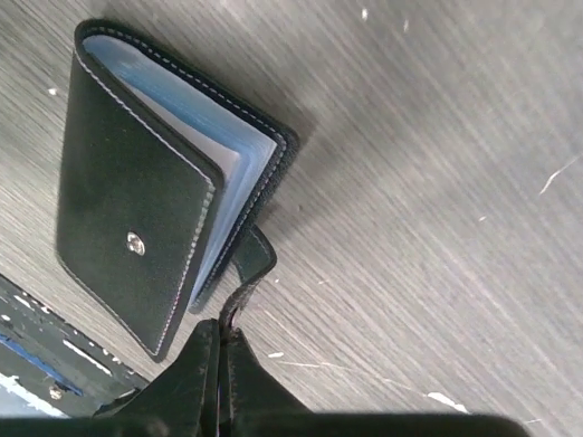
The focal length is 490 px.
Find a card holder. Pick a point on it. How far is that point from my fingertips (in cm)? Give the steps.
Where the fingertips would meet: at (220, 333), depth ≈ 14.9 cm
Card holder: at (178, 157), depth ≈ 12.9 cm
Forward = object depth - fingertip depth = 12.9 - 14.9 = -2.0 cm
Right of the fingertips ≈ -1.1 cm
Down from the fingertips ≈ -4.9 cm
Distance = √(forward² + right² + down²) = √((-2.0)² + (-1.1)² + (-4.9)²) = 5.4 cm
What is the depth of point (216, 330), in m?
0.134
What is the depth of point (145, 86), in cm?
13.8
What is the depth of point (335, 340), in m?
0.230
